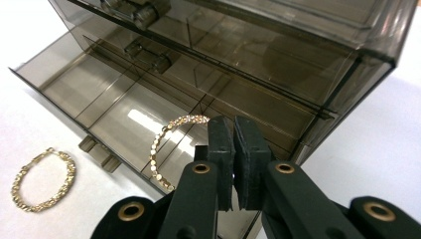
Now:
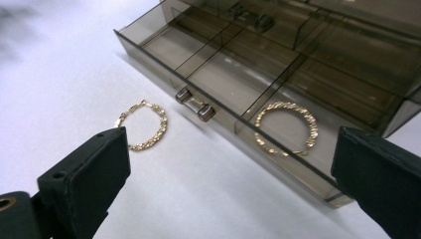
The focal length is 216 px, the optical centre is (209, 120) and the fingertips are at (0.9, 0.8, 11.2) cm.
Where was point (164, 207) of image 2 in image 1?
out of view
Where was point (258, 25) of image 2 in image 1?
[153, 67]
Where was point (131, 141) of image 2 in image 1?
[32, 200]
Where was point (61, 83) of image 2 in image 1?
out of view
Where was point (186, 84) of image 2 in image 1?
[87, 134]
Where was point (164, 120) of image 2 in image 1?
[71, 170]
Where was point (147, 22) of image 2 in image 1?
[59, 50]
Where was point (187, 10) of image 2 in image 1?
[98, 40]
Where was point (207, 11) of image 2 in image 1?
[113, 44]
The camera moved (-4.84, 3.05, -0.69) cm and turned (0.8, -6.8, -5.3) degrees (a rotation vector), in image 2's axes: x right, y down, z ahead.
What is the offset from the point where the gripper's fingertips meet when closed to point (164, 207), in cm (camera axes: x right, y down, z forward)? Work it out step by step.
In image 1: out of view, so can't triangulate
Estimated depth ≈ 14.0 cm
Right of the camera = (x − centre x) × depth ÷ focal length = (164 − 209) × 14.0 ÷ 216 = -2.9 cm
Down from the camera = (y − centre y) × depth ÷ focal length = (207 − 120) × 14.0 ÷ 216 = 5.6 cm
From the fingertips = (right, down, depth) − fingertips = (-2.9, 5.6, 14.0) − (0.9, 0.8, 11.2) = (-3.8, 4.8, 2.8) cm
Would the fingertips close on that exact spot? no
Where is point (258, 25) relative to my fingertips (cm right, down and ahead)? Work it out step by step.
In image 1: (153, 67)
Lens distortion: small
Without the rotation = (153, 67) rotated by (-0.8, 6.8, 5.3) degrees = (185, 68)
Parallax in x = 185 − 258 = -73 px
Pixels from centre = 185 − 209 = -24 px
Depth = (focal length × move right − pixels from centre × move ahead) ÷ parallax = (216 × (-4.84) − (-24) × (-0.69)) ÷ (-73) = (-1045.44 − 16.56) ÷ (-73) = -1062 ÷ (-73) = 14.5 cm
Right of the camera = (x − centre x) × depth ÷ focal length = (258 − 209) × 14.5 ÷ 216 = 3.3 cm
Down from the camera = (y − centre y) × depth ÷ focal length = (25 − 120) × 14.5 ÷ 216 = -6.4 cm
From the fingertips = (right, down, depth) − fingertips = (3.3, -6.4, 14.5) − (0.9, 0.8, 11.2) = (2.4, -7.2, 3.3) cm
Would the fingertips close on that exact spot? no
